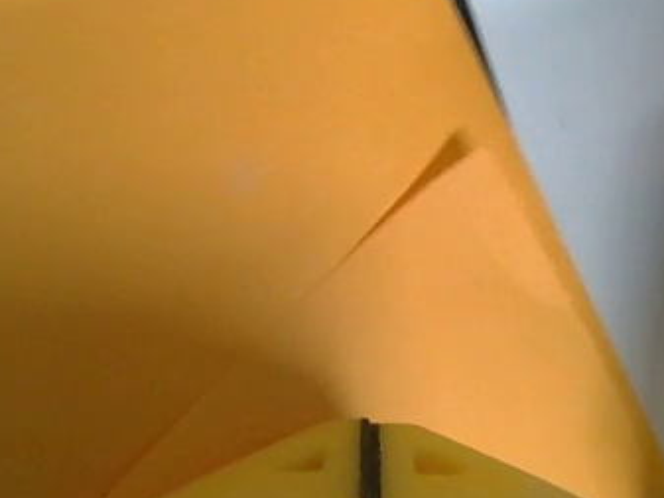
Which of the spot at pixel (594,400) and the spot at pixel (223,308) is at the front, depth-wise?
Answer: The spot at pixel (223,308).
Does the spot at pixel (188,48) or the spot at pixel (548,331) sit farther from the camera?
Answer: The spot at pixel (548,331).
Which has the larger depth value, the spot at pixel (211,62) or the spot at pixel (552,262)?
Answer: The spot at pixel (552,262).
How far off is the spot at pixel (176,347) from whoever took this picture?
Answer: 3.6 in.
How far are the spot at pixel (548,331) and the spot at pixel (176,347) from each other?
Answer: 2.4 in.
